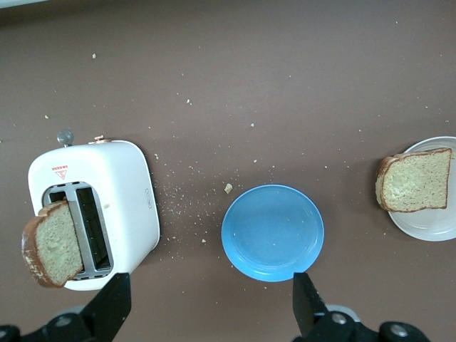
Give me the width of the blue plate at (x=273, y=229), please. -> 19.7 cm
